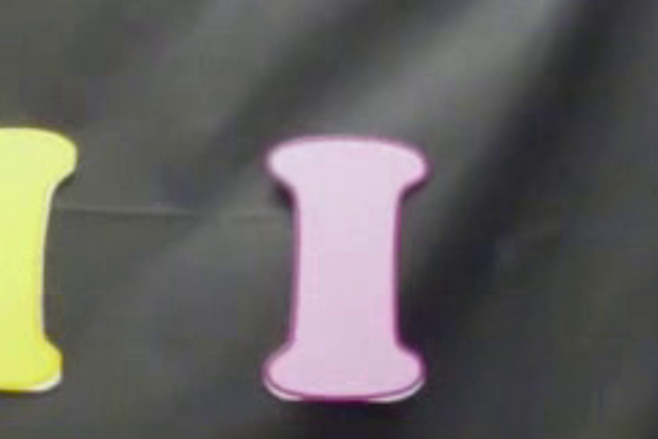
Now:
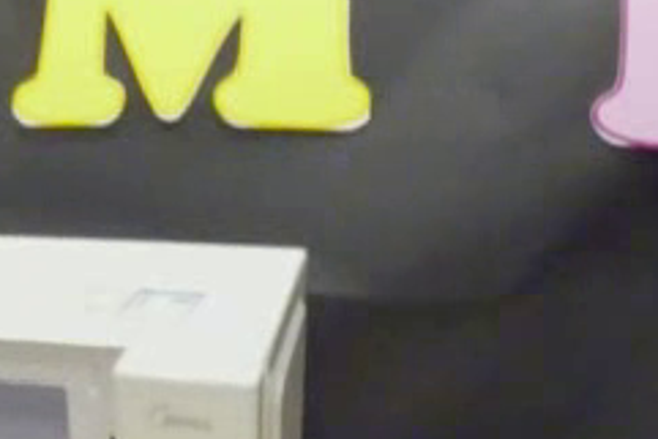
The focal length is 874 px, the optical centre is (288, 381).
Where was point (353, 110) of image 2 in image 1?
[45, 371]
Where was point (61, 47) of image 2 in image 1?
out of view
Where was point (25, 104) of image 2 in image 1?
out of view
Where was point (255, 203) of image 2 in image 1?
out of view
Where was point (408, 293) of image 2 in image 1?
out of view
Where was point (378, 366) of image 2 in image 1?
out of view
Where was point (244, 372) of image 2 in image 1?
out of view
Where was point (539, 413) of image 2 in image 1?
out of view
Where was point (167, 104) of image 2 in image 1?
out of view
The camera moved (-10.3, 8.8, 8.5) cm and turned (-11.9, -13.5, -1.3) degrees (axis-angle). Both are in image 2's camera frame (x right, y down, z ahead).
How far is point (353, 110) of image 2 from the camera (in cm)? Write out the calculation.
Same point in image 1: (45, 371)
Lens distortion: too large to triangulate
Depth by eye ~ 78.3 cm
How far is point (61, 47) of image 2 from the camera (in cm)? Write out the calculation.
Same point in image 1: out of view, so can't triangulate
Depth by eye ~ 77.1 cm
